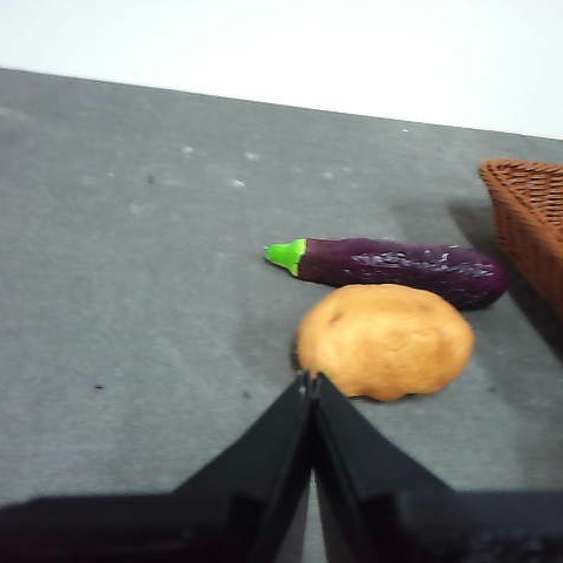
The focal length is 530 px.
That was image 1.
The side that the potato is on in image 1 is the right.
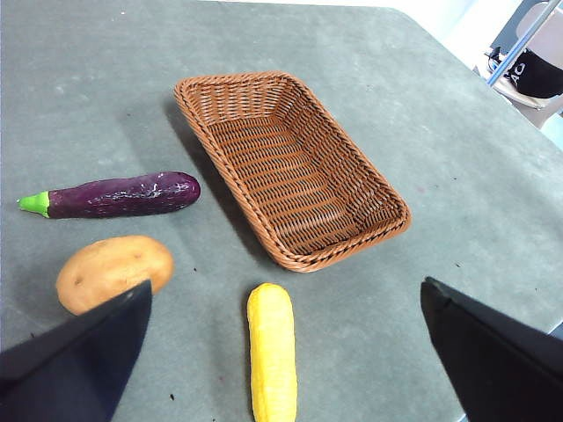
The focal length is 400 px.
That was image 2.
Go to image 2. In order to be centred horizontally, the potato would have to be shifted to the right.
